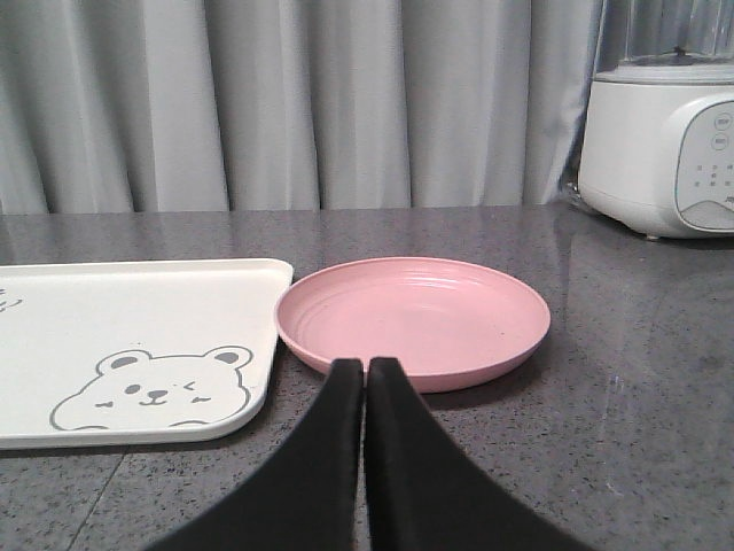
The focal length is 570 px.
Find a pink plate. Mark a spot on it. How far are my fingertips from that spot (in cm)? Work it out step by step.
Where the fingertips would meet: pixel (366, 400), depth ≈ 12.0 cm
Pink plate: pixel (460, 324), depth ≈ 43.7 cm
Forward = object depth - fingertip depth = 43.7 - 12.0 = 31.7 cm
Right of the fingertips ≈ 7.2 cm
Down from the fingertips ≈ 2.1 cm
Straight-line distance = sqrt(forward^2 + right^2 + down^2) = sqrt(31.7^2 + 7.2^2 + 2.1^2) = 32.6 cm
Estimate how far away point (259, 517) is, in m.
0.064
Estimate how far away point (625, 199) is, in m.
0.633
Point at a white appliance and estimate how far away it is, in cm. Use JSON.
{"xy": [656, 171], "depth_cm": 58.9}
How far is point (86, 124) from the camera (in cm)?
75.2
